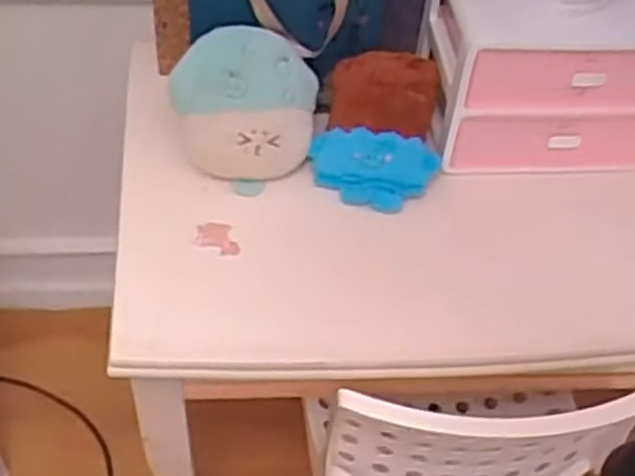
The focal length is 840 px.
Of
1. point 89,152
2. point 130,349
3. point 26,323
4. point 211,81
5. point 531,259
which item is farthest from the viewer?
point 26,323

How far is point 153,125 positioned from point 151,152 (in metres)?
0.037

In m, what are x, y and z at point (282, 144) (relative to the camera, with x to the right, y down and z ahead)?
(-0.048, -0.130, 1.171)

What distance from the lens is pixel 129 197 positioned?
3.583 ft

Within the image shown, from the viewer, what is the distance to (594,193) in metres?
1.254

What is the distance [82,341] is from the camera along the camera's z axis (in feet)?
6.377

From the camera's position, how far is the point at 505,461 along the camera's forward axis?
1.112 meters

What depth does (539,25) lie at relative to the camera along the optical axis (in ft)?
3.588

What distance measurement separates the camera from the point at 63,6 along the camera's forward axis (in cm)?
136.6

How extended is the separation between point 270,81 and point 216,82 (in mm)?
81

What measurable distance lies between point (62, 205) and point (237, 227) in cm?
73.7

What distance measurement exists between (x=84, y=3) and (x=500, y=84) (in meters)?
0.695

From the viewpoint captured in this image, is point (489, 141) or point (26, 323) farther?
point (26, 323)

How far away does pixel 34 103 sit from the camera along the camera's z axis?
1566 millimetres

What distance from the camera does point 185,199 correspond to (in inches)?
44.71

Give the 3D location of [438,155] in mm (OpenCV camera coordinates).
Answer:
(171, -117, 1193)

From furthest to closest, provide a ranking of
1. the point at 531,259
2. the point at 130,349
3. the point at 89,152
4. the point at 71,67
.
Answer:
the point at 89,152 > the point at 71,67 > the point at 531,259 > the point at 130,349

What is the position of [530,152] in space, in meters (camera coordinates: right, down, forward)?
(0.304, -0.122, 1.204)

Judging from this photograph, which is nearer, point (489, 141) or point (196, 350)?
point (196, 350)

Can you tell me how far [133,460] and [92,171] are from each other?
0.599 meters

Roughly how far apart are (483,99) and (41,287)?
46.69 inches

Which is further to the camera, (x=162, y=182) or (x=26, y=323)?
(x=26, y=323)

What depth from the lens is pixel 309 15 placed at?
116.1 cm
